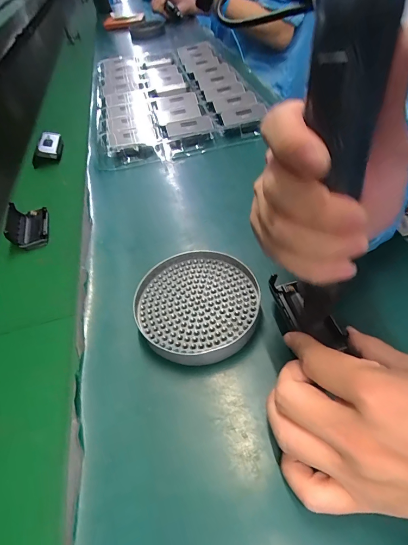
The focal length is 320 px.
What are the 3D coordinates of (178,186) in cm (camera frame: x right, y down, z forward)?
(-3.6, -12.2, 45.4)

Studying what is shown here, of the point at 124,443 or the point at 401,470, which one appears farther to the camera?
the point at 124,443

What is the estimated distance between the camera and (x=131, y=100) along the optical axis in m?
0.612

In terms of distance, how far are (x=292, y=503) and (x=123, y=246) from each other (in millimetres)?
286

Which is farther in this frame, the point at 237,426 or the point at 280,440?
the point at 237,426

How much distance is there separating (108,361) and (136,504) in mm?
107

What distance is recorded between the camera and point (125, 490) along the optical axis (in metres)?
0.217

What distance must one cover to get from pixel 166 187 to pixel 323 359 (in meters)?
0.335

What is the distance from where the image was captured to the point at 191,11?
3.398 ft

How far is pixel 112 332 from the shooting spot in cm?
30.1

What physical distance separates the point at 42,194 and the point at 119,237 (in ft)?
0.909

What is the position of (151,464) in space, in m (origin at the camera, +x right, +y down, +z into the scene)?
(-0.037, 0.134, 0.227)

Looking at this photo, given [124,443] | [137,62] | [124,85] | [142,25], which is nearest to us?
[124,443]

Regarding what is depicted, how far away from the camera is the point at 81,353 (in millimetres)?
288

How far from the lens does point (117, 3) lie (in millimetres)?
1514

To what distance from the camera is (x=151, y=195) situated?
445mm

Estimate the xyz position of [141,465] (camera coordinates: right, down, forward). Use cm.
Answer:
(-4.4, 13.4, 22.6)

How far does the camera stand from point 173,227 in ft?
1.286

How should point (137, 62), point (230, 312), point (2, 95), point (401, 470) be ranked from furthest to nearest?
1. point (2, 95)
2. point (137, 62)
3. point (230, 312)
4. point (401, 470)

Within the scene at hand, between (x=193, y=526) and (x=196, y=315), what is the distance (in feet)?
0.487

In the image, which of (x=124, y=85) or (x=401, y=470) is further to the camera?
(x=124, y=85)

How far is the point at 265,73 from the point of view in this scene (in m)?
0.869

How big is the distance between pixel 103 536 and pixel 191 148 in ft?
1.527
